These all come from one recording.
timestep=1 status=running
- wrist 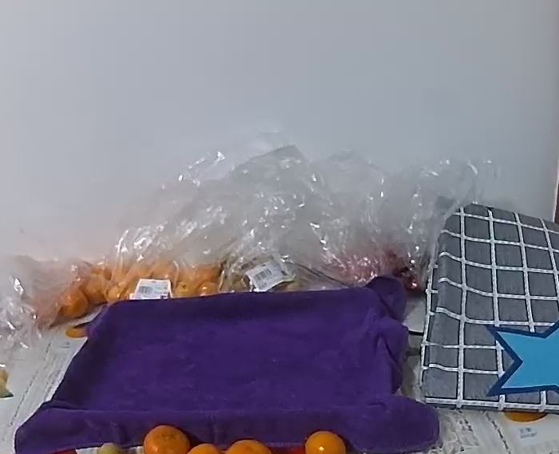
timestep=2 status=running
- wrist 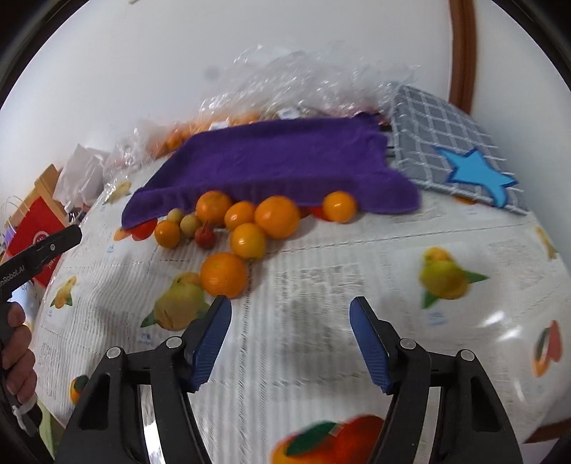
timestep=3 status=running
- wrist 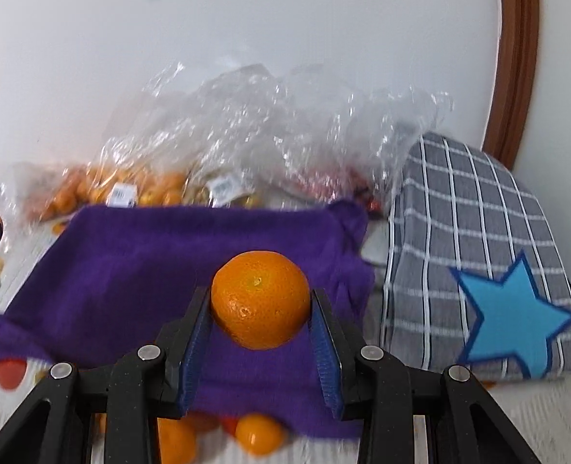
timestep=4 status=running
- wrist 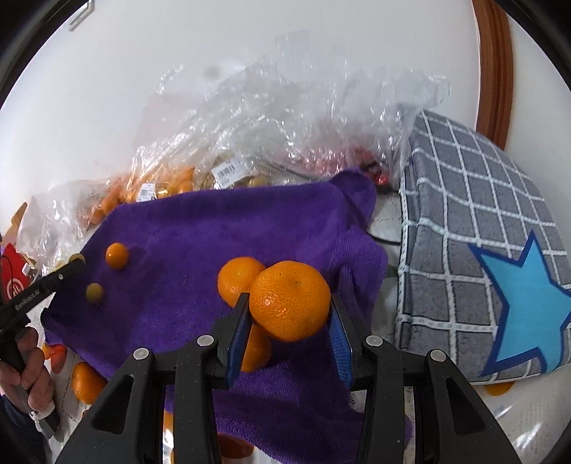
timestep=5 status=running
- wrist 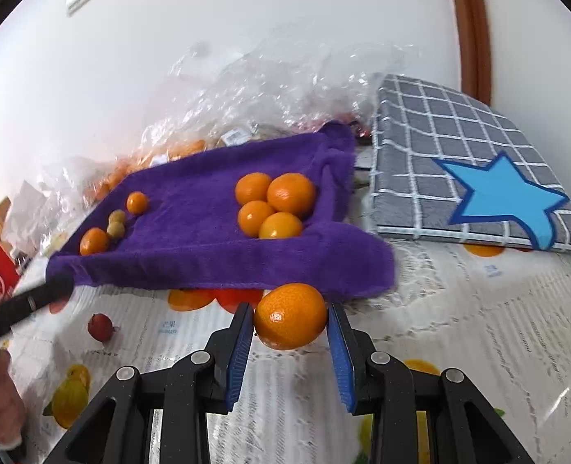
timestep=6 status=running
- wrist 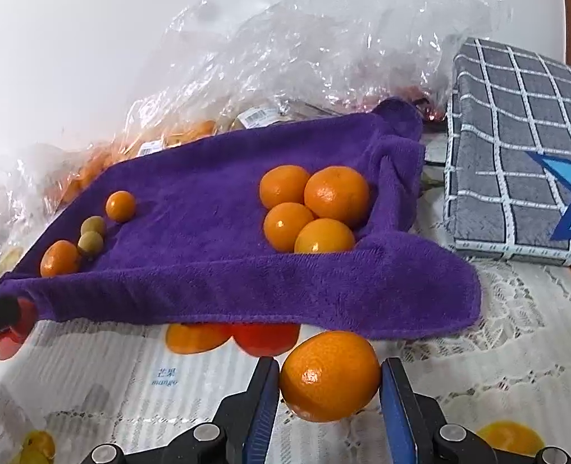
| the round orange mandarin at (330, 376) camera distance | 102 millimeters |
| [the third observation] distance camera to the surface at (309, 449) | 173 millimeters |
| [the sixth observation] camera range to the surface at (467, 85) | 266 millimeters |
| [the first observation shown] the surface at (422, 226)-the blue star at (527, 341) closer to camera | the blue star at (527, 341) |
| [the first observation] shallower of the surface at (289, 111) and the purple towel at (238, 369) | the purple towel at (238, 369) |
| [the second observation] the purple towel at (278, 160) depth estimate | 319 millimeters |
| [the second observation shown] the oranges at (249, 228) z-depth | 193 millimeters |
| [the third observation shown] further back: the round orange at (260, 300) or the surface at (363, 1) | the surface at (363, 1) |
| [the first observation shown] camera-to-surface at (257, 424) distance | 391 millimeters |
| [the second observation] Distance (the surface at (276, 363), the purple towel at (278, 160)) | 275 millimeters |
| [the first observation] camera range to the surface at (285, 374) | 484 millimeters |
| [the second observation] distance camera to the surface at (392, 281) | 172 millimeters |
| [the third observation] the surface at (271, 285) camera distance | 110 millimeters |
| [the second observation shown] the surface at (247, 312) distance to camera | 171 millimeters |
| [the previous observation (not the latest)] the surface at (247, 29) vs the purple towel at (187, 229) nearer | the purple towel at (187, 229) |
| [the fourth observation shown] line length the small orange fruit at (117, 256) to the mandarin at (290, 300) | 220 millimeters |
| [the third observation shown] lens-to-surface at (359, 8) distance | 339 millimeters |
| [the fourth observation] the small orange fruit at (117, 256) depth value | 198 millimeters |
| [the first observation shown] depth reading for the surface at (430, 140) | 698 millimeters |
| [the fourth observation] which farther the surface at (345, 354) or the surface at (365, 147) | the surface at (365, 147) |
